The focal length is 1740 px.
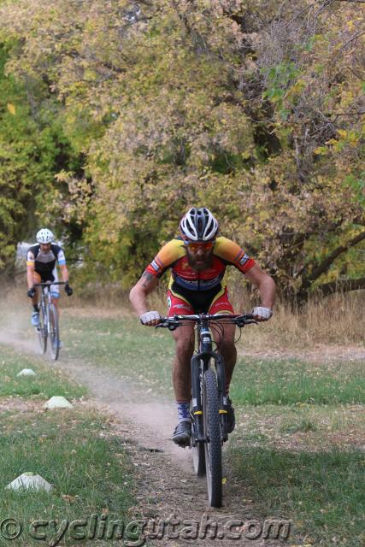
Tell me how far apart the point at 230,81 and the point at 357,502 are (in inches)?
815

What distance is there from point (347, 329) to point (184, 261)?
19142mm

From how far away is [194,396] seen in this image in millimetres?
12383

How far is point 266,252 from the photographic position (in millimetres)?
32375

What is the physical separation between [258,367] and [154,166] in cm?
936

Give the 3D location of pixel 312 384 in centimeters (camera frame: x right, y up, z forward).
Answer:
(166, -141, 2216)

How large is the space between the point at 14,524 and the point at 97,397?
11.5 m

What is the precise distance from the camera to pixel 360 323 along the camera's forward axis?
32219 mm

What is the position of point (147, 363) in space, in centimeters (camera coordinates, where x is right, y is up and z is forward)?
(-56, -144, 2777)

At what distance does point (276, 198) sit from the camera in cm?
3031

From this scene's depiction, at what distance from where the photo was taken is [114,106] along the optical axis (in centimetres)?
3400

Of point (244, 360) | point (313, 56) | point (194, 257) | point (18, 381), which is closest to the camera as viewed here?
point (194, 257)

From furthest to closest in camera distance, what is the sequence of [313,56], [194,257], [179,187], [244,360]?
[179,187] → [244,360] → [313,56] → [194,257]

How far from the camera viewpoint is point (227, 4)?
2883 cm

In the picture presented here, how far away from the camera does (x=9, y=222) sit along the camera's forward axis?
5291 cm

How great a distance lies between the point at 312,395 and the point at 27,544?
11165 mm

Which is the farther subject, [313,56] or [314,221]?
[314,221]

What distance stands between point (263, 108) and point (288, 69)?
15.9m

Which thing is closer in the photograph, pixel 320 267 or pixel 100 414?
pixel 100 414

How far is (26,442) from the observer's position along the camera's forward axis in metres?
14.6

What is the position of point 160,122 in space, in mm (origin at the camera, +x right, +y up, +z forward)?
(-406, 2758, 31781)

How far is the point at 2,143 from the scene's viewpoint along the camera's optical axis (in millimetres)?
50875

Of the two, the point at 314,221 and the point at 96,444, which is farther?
the point at 314,221
